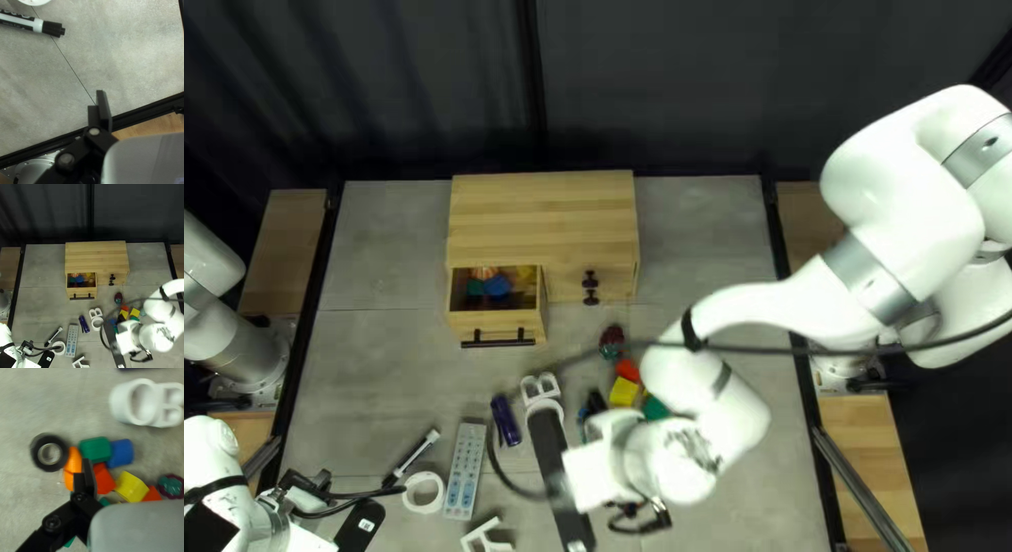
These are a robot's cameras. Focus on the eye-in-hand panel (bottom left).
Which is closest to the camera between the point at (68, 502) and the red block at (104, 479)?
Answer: The point at (68, 502).
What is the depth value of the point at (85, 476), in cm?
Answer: 12.3 centimeters.
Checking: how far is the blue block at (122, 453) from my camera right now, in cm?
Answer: 30.2 centimeters.
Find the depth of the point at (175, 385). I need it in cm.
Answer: 29.9 centimeters.
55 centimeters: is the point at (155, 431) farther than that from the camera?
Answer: Nope.
